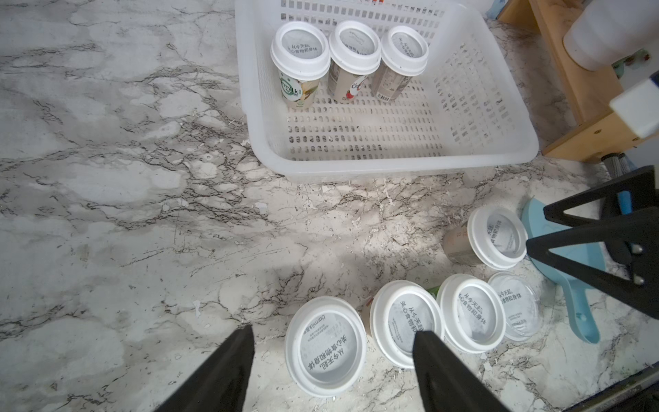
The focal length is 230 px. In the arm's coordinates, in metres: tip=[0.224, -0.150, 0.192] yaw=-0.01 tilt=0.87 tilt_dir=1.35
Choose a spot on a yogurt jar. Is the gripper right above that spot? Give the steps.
Yogurt jar: at (298, 47)
Spot straight below the gripper: (301, 324)
Gap right in the picture ≈ -0.019 m
Gap up in the picture ≈ 0.284 m
Picture right, in the arm's axes = (cos(yaw), sin(yaw)) = (cos(-0.01), sin(-0.01)) = (1.000, -0.010)
Picture up, in the arm's axes = (-sin(yaw), cos(yaw)) = (0.010, 1.000)
Move = gap right * picture right + gap up * picture up = -0.019 * (1.000, -0.010) + 0.284 * (0.010, 1.000) = (-0.016, 0.284) m
Target = tip + move = (0.224, -0.150) + (-0.016, 0.284) = (0.208, 0.134) m
Distance to move = sqrt((-0.016)^2 + 0.284^2) = 0.284 m
Lined up (within 0.02 m)? 0.284 >= 0.02, so no
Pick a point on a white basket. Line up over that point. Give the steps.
White basket: at (456, 123)
Spot straight below the gripper: (301, 324)
Gap right in the picture ≈ 0.229 m
Gap up in the picture ≈ 0.259 m
Picture right, in the arm's axes = (cos(yaw), sin(yaw)) = (cos(-0.01), sin(-0.01)) = (1.000, -0.010)
Picture up, in the arm's axes = (-sin(yaw), cos(yaw)) = (0.010, 1.000)
Move = gap right * picture right + gap up * picture up = 0.229 * (1.000, -0.010) + 0.259 * (0.010, 1.000) = (0.232, 0.257) m
Target = tip + move = (0.224, -0.150) + (0.232, 0.257) = (0.456, 0.107) m
Distance to move = sqrt(0.232^2 + 0.257^2) = 0.346 m
Lined up to begin with (within 0.02 m)? 0.346 >= 0.02, so no
